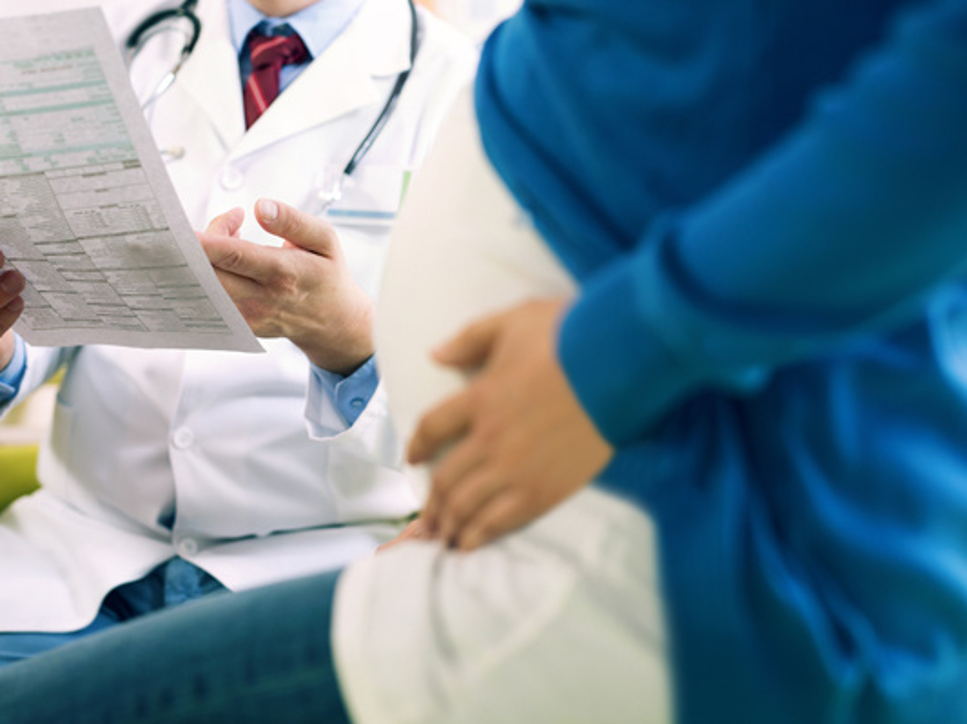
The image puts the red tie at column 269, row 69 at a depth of 95 cm.
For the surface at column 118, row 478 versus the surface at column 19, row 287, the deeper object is the surface at column 118, row 478.
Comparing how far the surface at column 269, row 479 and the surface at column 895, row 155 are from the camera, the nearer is the surface at column 895, row 155.
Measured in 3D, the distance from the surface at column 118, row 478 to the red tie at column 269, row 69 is 37 cm.
